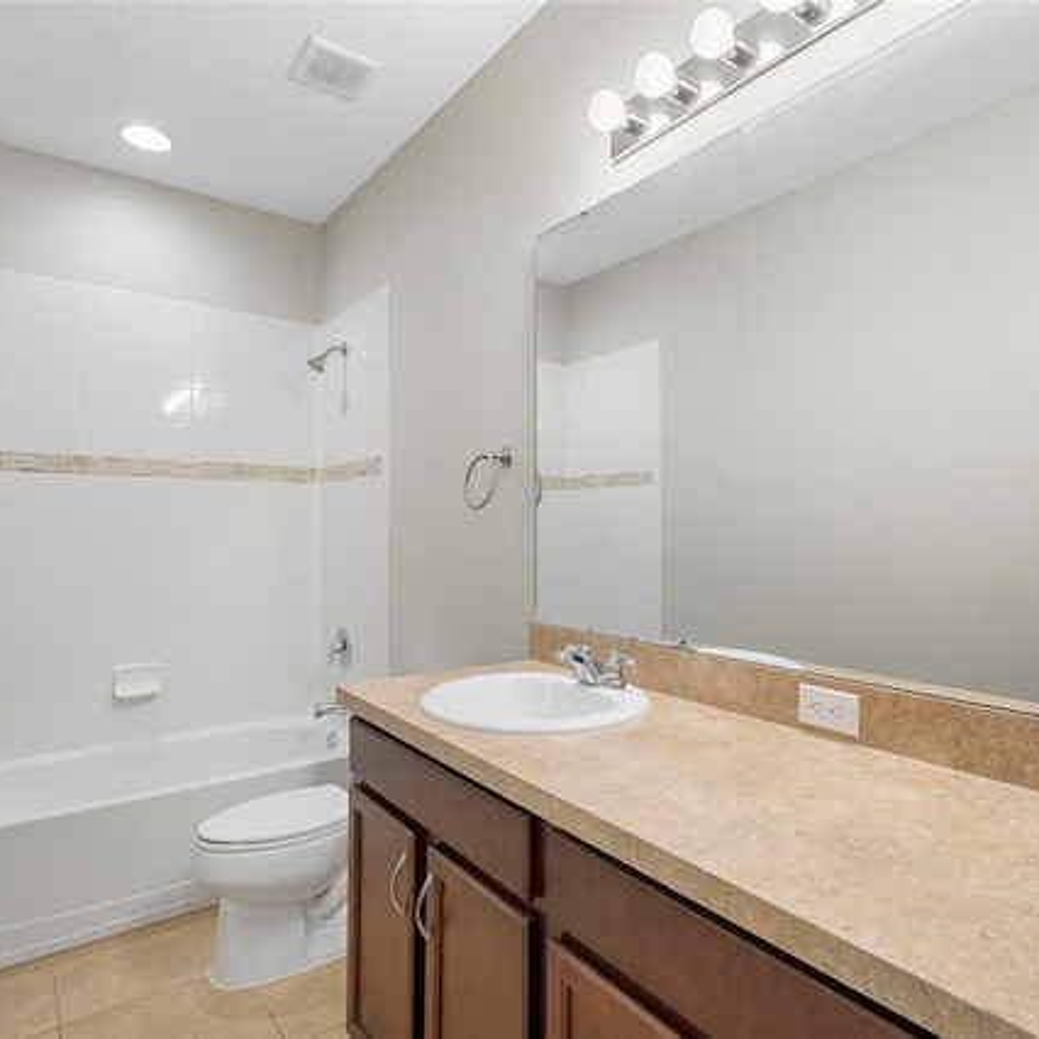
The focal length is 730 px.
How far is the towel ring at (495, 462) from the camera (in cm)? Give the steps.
Endpoints: (506, 447), (469, 509)
Actual size ≈ 22.3 cm
Apparent size = √((506 − 469)² + (509 − 447)²) = 72 px
Distance = focal length × actual size ÷ apparent size = 730 × 22.3 ÷ 72 = 226.1 cm
